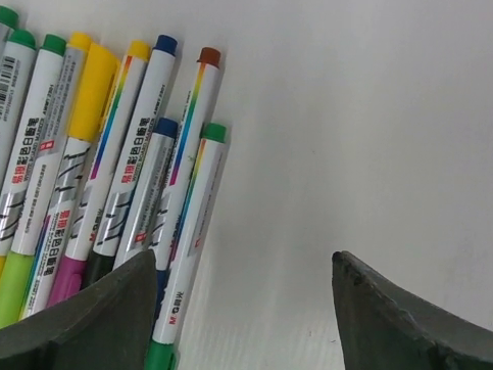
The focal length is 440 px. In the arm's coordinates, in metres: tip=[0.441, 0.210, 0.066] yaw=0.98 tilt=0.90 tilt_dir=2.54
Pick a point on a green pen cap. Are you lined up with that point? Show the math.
Green pen cap: at (161, 361)
Where the gripper would land, going straight down: (242, 248)
Error right in the picture ~ -0.036 m
Error up in the picture ~ -0.051 m
Picture right, in the arm's axes = (cos(yaw), sin(yaw)) = (cos(0.98), sin(0.98)) = (0.557, 0.830)
Picture up, in the arm's axes = (-sin(yaw), cos(yaw)) = (-0.830, 0.557)
Move = error right * picture right + error up * picture up = -0.036 * (0.557, 0.830) + (-0.051) * (-0.830, 0.557) = (0.022, -0.058) m
Goal = tip + move = (0.441, 0.210) + (0.022, -0.058) = (0.463, 0.152) m
Distance to move = sqrt(0.022**2 + (-0.058)**2) = 0.062 m
Lined up (within 0.02 m)? 0.062 >= 0.02, so no
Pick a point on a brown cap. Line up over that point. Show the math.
Brown cap: at (209, 57)
Where the gripper would land, going straight down: (242, 248)
Error right in the picture ~ -0.014 m
Error up in the picture ~ 0.083 m
Picture right, in the arm's axes = (cos(yaw), sin(yaw)) = (cos(0.98), sin(0.98)) = (0.557, 0.830)
Picture up, in the arm's axes = (-sin(yaw), cos(yaw)) = (-0.830, 0.557)
Move = error right * picture right + error up * picture up = -0.014 * (0.557, 0.830) + 0.083 * (-0.830, 0.557) = (-0.077, 0.035) m
Goal = tip + move = (0.441, 0.210) + (-0.077, 0.035) = (0.364, 0.245) m
Distance to move = sqrt((-0.077)**2 + 0.035**2) = 0.085 m
Lined up already (within 0.02 m)? 0.085 >= 0.02, so no
